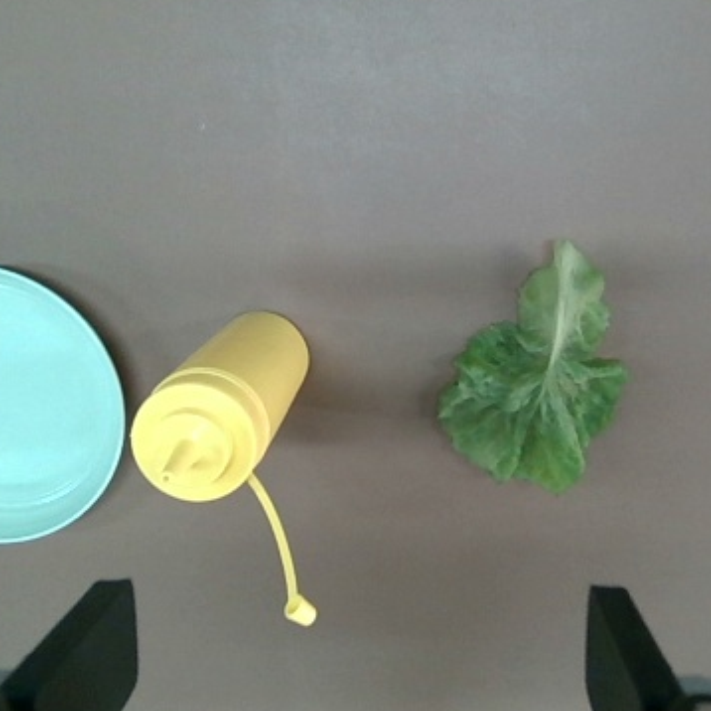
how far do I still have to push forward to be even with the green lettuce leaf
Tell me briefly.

350 millimeters more.

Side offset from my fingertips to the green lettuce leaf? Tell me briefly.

Maybe 89 millimeters right.

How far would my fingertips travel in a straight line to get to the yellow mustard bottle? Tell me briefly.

I estimate 216 millimeters.

